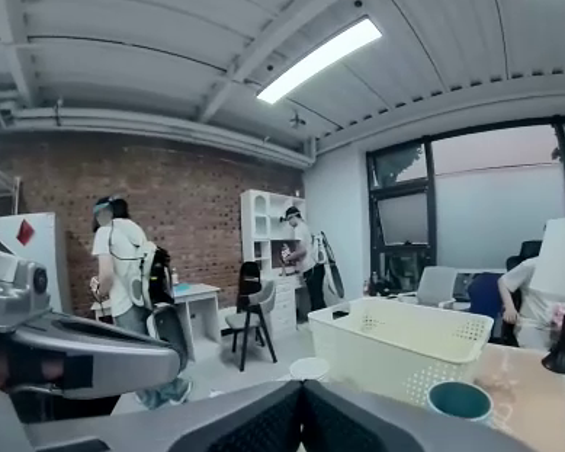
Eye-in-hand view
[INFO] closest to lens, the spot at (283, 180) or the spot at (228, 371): The spot at (228, 371).
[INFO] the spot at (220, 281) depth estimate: 2.8 meters.
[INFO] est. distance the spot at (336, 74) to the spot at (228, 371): 3.1 meters.
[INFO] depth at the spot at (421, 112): 2.3 meters.
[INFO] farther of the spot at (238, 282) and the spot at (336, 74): The spot at (238, 282).
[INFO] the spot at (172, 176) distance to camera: 2.6 meters.
